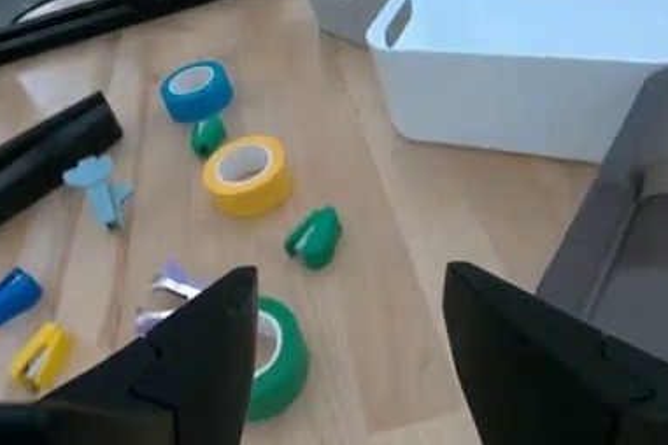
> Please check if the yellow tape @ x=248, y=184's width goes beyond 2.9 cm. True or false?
true
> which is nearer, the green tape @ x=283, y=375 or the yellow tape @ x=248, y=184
The green tape is in front.
